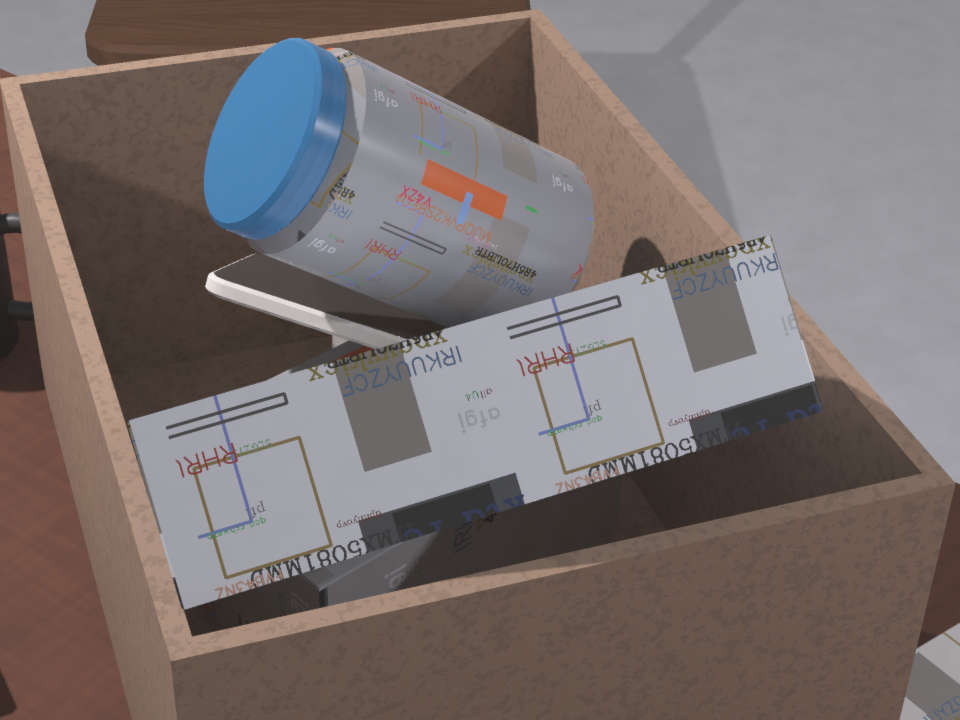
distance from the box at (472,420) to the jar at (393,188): 16cm
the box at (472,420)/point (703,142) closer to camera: The box at (472,420)
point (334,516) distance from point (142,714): 17cm
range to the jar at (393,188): 68cm
